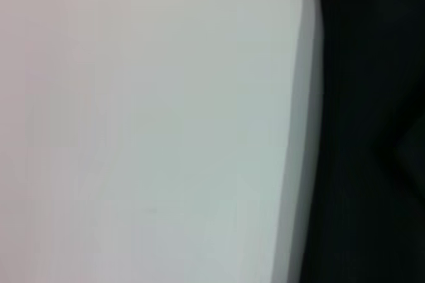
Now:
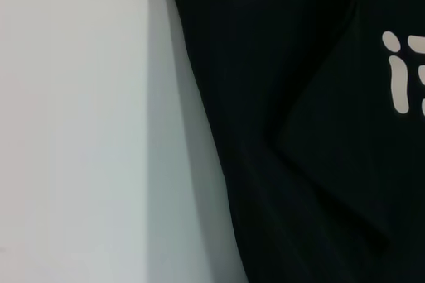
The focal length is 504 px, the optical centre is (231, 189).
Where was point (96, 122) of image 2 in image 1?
[238, 107]
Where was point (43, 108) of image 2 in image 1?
[196, 86]
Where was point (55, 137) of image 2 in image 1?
[203, 114]
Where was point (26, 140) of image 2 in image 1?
[179, 112]
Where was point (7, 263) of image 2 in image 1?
[149, 221]
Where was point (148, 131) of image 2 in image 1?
[281, 123]
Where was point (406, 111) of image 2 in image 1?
out of view
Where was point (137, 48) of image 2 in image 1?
[283, 43]
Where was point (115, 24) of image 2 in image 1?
[267, 18]
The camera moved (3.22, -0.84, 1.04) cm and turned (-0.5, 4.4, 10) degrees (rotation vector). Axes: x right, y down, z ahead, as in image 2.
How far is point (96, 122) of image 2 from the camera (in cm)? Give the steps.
In image 1: (238, 107)
Lens distortion: small
Without the rotation = (238, 107) rotated by (0.5, -4.4, -10) degrees = (185, 106)
Disparity in x = 185 - 96 = 89 px
Pixels from centre = 185 - 231 = -46 px
Depth = (focal length × move right - pixels from centre × move ahead) / disparity = (504 × 3.22 - (-46) × 1.04) / 89 = (1622.88 - (-47.84)) / 89 = 1670.72 / 89 = 18.8 cm
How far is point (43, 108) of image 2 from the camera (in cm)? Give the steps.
In image 1: (196, 86)
Lens distortion: small
Without the rotation = (196, 86) rotated by (0.5, -4.4, -10) degrees = (139, 92)
Disparity in x = 139 - 43 = 96 px
Pixels from centre = 139 - 231 = -92 px
Depth = (focal length × move right - pixels from centre × move ahead) / disparity = (504 × 3.22 - (-92) × 1.04) / 96 = (1622.88 - (-95.68)) / 96 = 1718.56 / 96 = 17.9 cm
